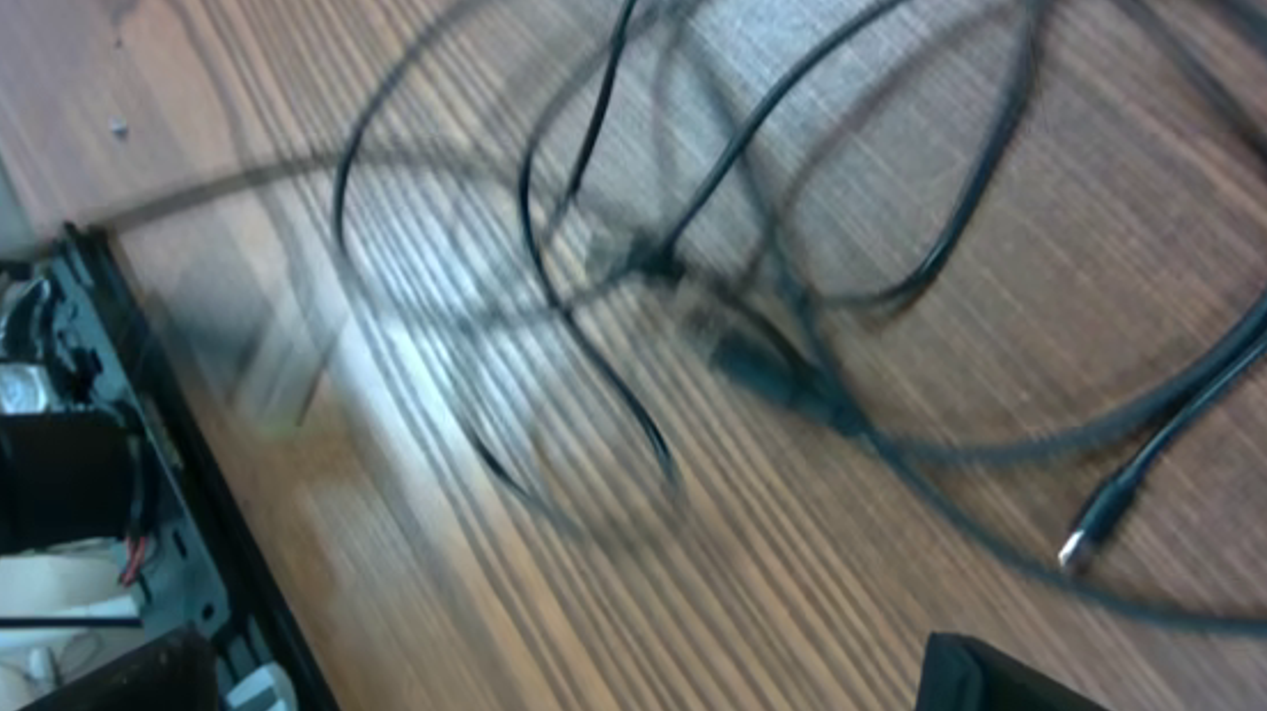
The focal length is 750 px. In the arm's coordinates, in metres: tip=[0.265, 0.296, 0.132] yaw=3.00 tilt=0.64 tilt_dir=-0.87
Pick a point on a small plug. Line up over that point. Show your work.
Small plug: at (1114, 498)
Going straight down, the gripper lands at: (813, 507)
Gap right in the picture ≈ 0.073 m
Gap up in the picture ≈ 0.009 m
Picture right, in the arm's axes = (cos(yaw), sin(yaw)) = (cos(3.00), sin(3.00)) = (-0.990, 0.141)
Picture up, in the arm's axes = (-sin(yaw), cos(yaw)) = (-0.141, -0.990)
Move = gap right * picture right + gap up * picture up = 0.073 * (-0.990, 0.141) + 0.009 * (-0.141, -0.990) = (-0.074, 0.001) m
Goal = tip + move = (0.265, 0.296) + (-0.074, 0.001) = (0.191, 0.297) m
Distance to move = sqrt((-0.074)^2 + 0.001^2) = 0.074 m
Lined up to begin with (within 0.02 m)? 0.074 >= 0.02, so no
